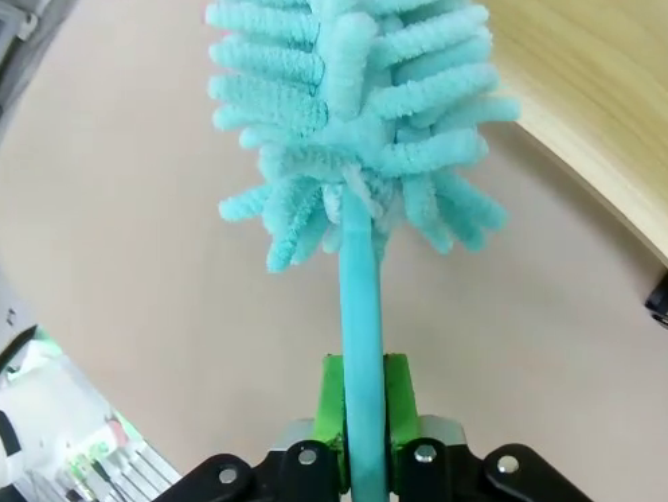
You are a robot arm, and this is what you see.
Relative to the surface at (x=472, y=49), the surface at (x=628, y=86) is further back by 72 millimeters.
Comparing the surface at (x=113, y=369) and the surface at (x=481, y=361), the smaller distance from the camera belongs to the surface at (x=481, y=361).
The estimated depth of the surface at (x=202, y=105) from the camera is 401 millimeters.
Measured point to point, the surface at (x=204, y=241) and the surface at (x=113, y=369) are 171 millimeters apart.
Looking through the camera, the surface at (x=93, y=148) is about 435 millimeters away.
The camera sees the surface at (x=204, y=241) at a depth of 407 millimeters.
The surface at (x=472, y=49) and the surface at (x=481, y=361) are 295 millimeters apart.
